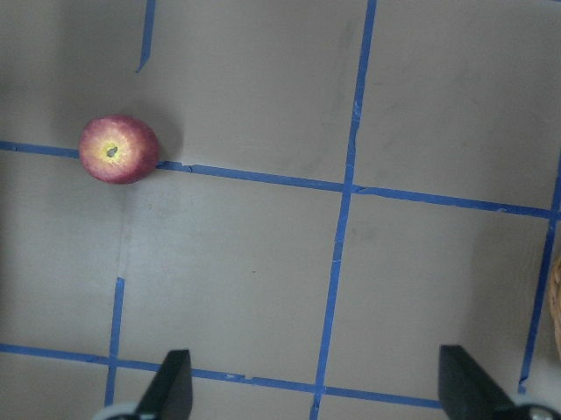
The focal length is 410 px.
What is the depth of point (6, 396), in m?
0.49
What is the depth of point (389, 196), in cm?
46.5
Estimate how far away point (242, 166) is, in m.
0.46
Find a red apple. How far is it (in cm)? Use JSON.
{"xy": [117, 149], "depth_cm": 40.4}
